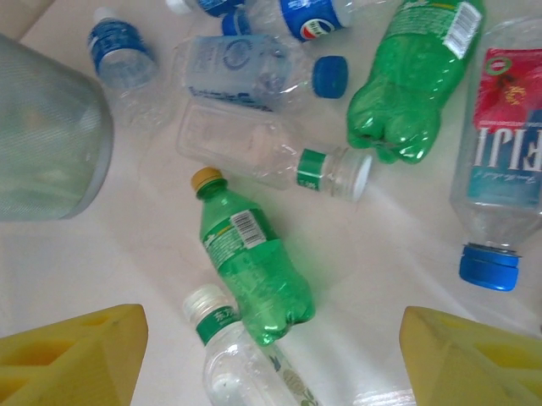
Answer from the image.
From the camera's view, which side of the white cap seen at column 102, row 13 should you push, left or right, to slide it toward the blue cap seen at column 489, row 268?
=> left
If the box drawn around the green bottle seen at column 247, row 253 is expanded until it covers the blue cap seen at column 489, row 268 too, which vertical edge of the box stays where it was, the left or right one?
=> left
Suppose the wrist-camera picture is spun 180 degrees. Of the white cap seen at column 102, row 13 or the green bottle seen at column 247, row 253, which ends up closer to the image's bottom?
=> the white cap
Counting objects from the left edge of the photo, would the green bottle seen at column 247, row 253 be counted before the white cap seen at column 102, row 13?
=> no
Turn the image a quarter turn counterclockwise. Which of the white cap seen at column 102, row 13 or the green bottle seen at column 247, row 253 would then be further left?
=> the white cap
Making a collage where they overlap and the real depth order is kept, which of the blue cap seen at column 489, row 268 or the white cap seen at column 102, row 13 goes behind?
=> the white cap
